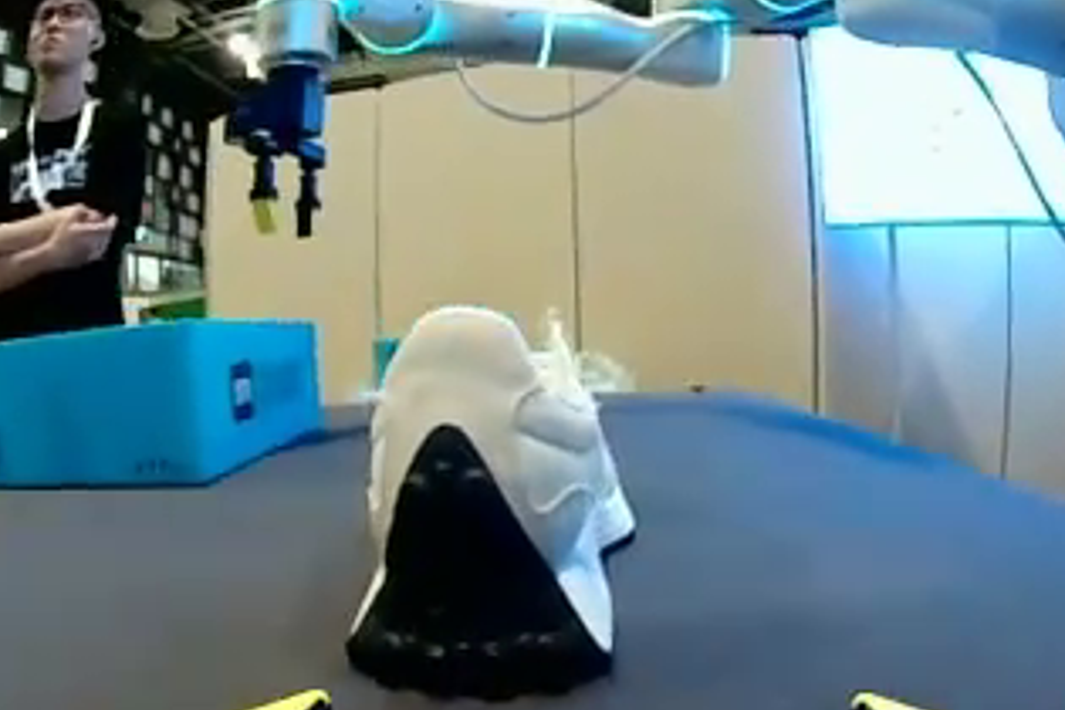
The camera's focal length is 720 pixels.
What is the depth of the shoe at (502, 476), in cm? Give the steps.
Real size ≈ 11.7 cm
Endpoints: (479, 695), (518, 332)
Size in the image = √((518 - 479)² + (695 - 332)²) = 365 px
Distance = focal length × real size / size in the image = 720 × 11.7 / 365 = 23.1 cm
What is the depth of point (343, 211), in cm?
253.4
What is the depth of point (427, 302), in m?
2.536
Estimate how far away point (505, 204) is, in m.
2.419
